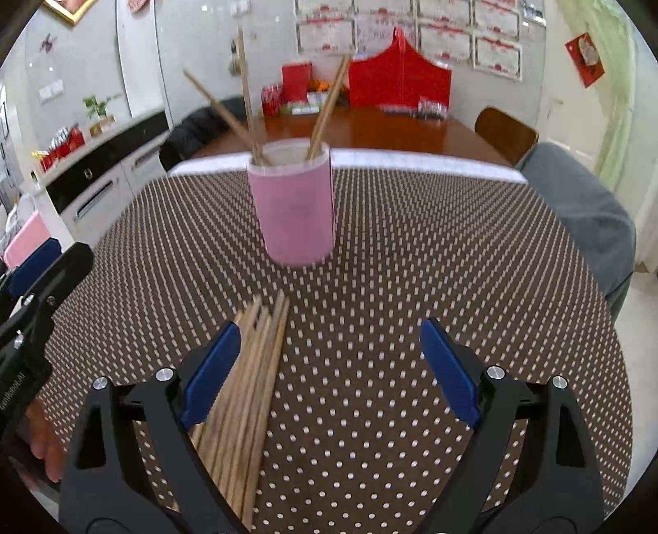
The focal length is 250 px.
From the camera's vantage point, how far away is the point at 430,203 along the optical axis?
345 mm

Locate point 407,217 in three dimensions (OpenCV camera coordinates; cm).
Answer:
(10.1, -4.6, 31.9)

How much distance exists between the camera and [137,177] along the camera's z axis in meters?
1.002

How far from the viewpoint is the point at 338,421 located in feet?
0.501

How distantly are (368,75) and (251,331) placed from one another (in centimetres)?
98.7

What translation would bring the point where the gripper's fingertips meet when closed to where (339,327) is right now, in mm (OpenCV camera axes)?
(6, 28, 83)

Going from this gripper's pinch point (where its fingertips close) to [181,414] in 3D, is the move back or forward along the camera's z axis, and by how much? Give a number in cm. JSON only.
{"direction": "back", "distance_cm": 7.4}

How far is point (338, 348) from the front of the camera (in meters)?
0.197

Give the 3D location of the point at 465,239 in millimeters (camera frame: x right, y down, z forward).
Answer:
(167, -16, 283)

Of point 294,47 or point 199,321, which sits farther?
point 294,47

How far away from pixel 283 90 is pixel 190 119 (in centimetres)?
42.4

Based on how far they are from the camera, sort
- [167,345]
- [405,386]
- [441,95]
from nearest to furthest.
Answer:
[405,386]
[167,345]
[441,95]

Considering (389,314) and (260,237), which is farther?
(260,237)

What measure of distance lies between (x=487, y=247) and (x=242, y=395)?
1.004 feet

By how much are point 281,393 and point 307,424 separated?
3.3cm

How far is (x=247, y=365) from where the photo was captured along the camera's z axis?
0.183m

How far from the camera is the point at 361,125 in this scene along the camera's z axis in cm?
66.4

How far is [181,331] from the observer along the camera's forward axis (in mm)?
210

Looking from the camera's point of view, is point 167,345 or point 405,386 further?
point 167,345

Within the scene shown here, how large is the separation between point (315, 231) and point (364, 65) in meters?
0.888

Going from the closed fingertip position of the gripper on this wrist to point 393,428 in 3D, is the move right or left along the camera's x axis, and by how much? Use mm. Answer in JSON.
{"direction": "right", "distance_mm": 43}

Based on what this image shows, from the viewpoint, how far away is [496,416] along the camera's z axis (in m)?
0.048

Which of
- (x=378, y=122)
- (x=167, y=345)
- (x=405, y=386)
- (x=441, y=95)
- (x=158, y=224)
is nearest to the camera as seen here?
(x=405, y=386)

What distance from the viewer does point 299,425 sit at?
5.93 inches

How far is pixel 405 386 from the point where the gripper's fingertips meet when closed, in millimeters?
95

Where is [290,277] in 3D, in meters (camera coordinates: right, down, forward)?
(-0.041, 0.025, 0.256)

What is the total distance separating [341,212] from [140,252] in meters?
0.300
